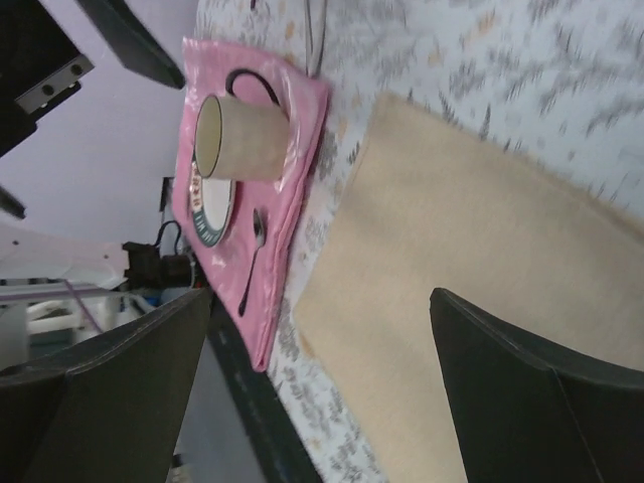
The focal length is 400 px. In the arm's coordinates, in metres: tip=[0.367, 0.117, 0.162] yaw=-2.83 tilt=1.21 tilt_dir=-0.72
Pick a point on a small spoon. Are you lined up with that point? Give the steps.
Small spoon: pixel (258, 223)
Going straight down, the gripper lands at: (515, 287)
Error right in the picture ≈ -0.327 m
Error up in the picture ≈ 0.068 m
Picture right, in the arm's axes = (cos(yaw), sin(yaw)) = (cos(-2.83), sin(-2.83)) = (-0.952, -0.307)
Picture up, in the arm's axes = (-sin(yaw), cos(yaw)) = (0.307, -0.952)
Move = error right × picture right + error up × picture up = -0.327 × (-0.952, -0.307) + 0.068 × (0.307, -0.952) = (0.332, 0.036) m
Goal = tip + move = (0.367, 0.117) + (0.332, 0.036) = (0.699, 0.153) m
Distance to move = √(0.332² + 0.036²) = 0.334 m
Lined up (within 0.02 m)? 0.334 ≥ 0.02, so no
